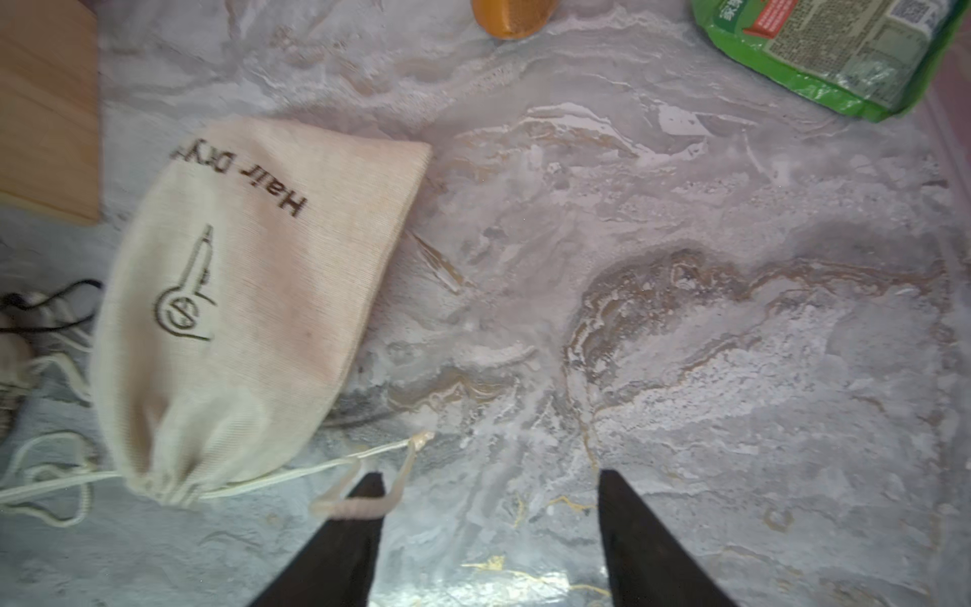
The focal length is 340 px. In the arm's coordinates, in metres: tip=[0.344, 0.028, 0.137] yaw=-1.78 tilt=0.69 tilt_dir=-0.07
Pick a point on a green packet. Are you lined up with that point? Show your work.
Green packet: pixel (854, 53)
Where the gripper would land, going straight down: (509, 428)
Offset right in the picture: about 0.215 m
Offset up in the picture: about 0.212 m
Picture right, in the arm's axes = (cos(yaw), sin(yaw)) = (cos(-1.78), sin(-1.78)) = (-0.208, -0.978)
Picture up, in the arm's axes = (-sin(yaw), cos(yaw)) = (0.978, -0.208)
Move = offset right * picture right + offset up * picture up = 0.215 * (-0.208, -0.978) + 0.212 * (0.978, -0.208) = (0.163, -0.254) m
New position = tip + move = (0.344, 0.028) + (0.163, -0.254) = (0.507, -0.226) m
Distance to move = sqrt(0.163^2 + (-0.254)^2) = 0.302 m
Lined up (within 0.02 m)? 0.302 >= 0.02, so no
